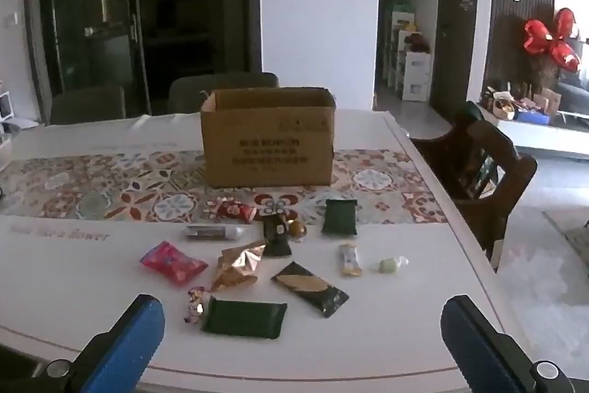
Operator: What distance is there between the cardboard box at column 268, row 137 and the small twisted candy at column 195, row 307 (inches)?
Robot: 12.3in
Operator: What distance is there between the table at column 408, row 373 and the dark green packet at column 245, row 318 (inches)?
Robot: 7.4in
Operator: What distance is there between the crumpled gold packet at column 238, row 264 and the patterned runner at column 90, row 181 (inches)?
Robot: 19.0in
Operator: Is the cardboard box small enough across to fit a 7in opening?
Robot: no
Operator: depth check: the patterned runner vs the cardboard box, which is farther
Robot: the patterned runner
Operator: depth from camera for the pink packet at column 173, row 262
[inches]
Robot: 16.4in
